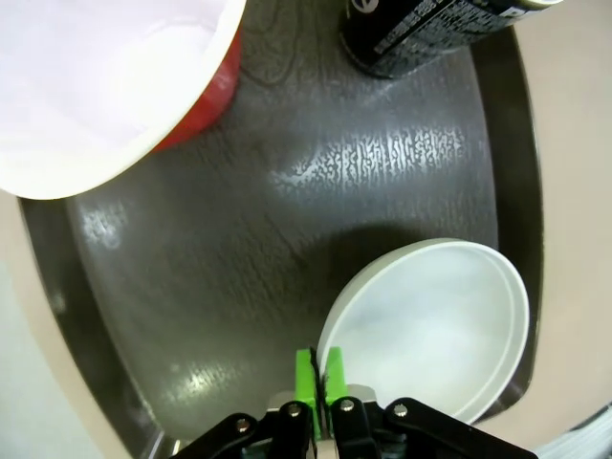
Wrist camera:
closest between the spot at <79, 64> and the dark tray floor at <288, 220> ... The spot at <79, 64>
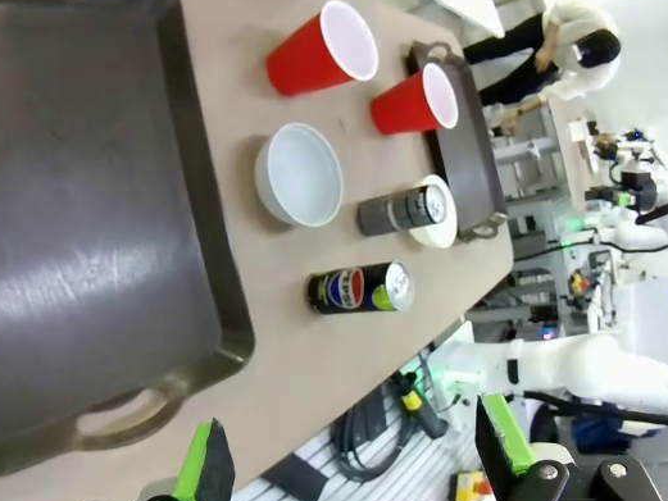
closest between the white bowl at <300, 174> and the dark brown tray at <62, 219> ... The dark brown tray
